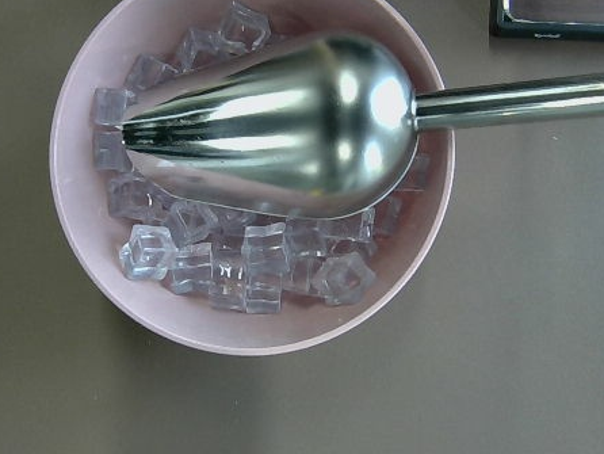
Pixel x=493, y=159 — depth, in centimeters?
Roughly 40.3 centimeters

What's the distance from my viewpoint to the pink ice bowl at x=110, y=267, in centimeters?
Roughly 32.4 centimeters

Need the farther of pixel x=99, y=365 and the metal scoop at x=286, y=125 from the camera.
Pixel x=99, y=365

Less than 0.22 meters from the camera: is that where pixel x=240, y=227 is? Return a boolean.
False

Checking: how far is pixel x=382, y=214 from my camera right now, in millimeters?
Roughly 348 millimeters

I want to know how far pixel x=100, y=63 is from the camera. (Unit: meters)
Roughly 0.326 meters

